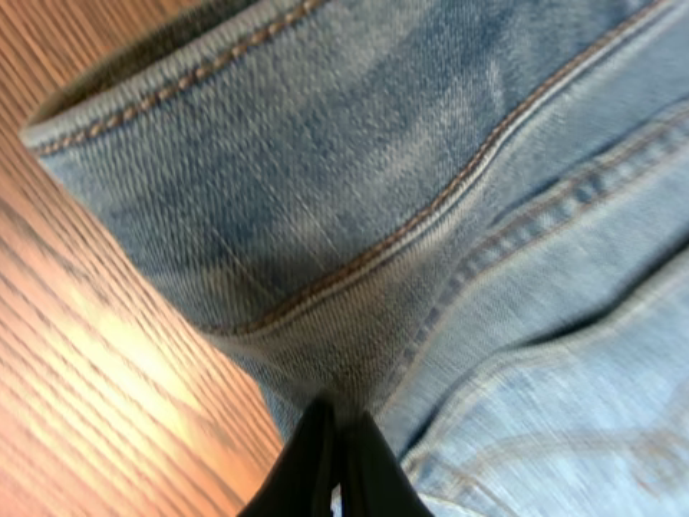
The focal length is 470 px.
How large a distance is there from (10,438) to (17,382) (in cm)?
2.5

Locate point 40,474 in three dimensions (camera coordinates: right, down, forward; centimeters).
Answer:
(-12.0, 8.6, 18.2)

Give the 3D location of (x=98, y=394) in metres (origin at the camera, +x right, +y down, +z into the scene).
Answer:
(-0.092, 0.051, 0.173)

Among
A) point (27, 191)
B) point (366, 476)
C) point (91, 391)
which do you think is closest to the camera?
point (366, 476)

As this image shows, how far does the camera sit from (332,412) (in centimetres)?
9.0

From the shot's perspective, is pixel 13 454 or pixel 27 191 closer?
pixel 27 191

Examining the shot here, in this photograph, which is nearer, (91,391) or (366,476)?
(366,476)

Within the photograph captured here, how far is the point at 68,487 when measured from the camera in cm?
18.4

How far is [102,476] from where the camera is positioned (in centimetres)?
18.4

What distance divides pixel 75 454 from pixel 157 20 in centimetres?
16.2

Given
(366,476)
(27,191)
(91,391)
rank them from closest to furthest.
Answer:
(366,476), (27,191), (91,391)

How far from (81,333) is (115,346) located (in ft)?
0.04

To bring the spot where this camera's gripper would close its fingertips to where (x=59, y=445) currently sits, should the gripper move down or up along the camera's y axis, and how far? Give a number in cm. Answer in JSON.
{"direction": "down", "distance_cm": 3.9}

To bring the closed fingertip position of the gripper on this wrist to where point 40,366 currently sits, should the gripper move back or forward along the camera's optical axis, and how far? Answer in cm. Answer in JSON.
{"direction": "forward", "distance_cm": 7.3}

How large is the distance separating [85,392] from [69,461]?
0.108ft

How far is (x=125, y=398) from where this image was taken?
0.572ft

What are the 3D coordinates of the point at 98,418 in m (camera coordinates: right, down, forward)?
(-0.094, 0.061, 0.176)

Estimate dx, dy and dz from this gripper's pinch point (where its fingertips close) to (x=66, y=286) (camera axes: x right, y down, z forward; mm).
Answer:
(-95, -24, 65)

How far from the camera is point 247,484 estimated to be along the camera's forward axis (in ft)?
0.62

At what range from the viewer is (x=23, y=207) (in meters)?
0.15

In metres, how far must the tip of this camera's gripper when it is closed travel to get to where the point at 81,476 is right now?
0.15

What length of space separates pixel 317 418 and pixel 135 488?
0.482 ft

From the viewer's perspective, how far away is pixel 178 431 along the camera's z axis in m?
0.18

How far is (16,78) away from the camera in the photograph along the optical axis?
0.457 ft

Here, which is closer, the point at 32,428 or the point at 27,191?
the point at 27,191

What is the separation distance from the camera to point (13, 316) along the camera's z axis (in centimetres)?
16.2

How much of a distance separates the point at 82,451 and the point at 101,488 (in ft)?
0.06
